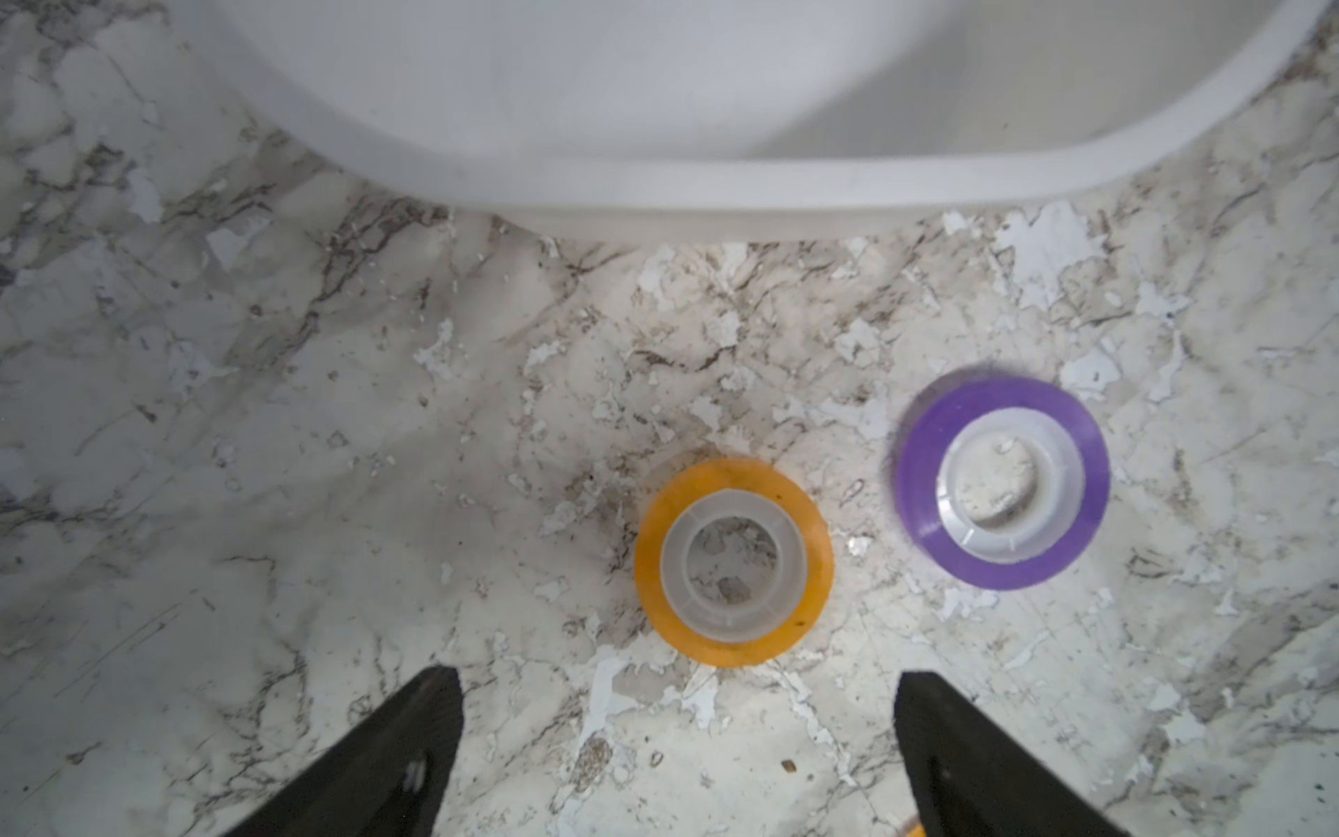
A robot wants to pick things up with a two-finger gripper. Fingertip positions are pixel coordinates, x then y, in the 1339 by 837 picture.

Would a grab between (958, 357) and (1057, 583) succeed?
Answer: Yes

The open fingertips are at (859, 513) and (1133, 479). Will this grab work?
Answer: Yes

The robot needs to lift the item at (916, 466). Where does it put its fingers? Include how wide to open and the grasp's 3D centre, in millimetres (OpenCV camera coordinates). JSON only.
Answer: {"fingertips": [[946, 615], [1048, 341]], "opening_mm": 76, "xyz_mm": [89, 14, 131]}

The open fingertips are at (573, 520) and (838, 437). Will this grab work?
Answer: No

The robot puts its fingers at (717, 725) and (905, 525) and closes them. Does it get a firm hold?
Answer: No

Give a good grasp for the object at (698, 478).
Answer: [[605, 606], [860, 511]]

